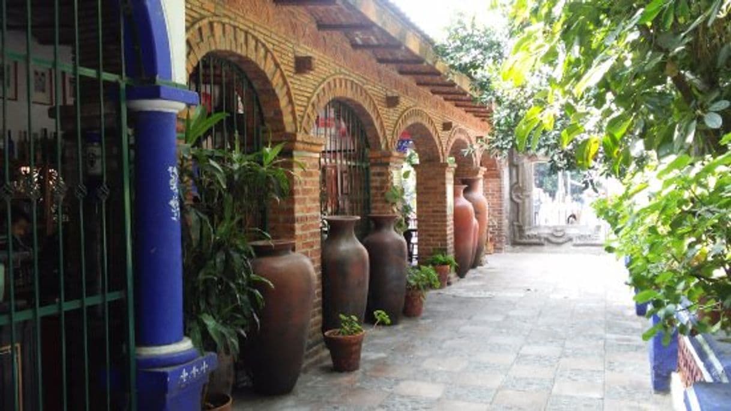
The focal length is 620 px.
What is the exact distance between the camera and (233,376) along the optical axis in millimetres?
4152

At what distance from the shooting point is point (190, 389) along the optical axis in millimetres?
2928

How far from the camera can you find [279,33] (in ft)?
15.9

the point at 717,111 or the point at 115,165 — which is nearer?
the point at 717,111

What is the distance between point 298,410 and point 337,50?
3403mm

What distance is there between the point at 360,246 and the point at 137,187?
301 cm

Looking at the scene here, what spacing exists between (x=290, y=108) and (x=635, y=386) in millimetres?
3328

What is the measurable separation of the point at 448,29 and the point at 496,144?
1.92m

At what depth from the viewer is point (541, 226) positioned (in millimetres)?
16078

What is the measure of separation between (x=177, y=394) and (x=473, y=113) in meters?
10.1

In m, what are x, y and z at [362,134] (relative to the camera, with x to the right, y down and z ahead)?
(-0.04, -0.81, 7.14)

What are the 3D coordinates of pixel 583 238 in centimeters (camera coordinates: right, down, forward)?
(548, 84, 1555)

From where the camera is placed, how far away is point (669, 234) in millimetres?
1578

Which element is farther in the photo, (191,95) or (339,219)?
(339,219)

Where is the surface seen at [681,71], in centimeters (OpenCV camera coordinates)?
(100, -42, 195)

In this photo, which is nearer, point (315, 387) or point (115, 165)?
point (115, 165)

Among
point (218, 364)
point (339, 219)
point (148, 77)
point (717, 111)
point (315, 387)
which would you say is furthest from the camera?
point (339, 219)

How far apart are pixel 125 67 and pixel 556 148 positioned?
653 centimetres

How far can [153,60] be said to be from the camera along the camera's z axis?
2.84 meters

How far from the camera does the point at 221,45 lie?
4.07 meters

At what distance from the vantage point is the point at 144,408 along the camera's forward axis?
2840 mm

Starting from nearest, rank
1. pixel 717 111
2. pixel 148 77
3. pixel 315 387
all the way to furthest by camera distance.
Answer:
pixel 717 111 < pixel 148 77 < pixel 315 387

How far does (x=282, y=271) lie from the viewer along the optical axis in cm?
423
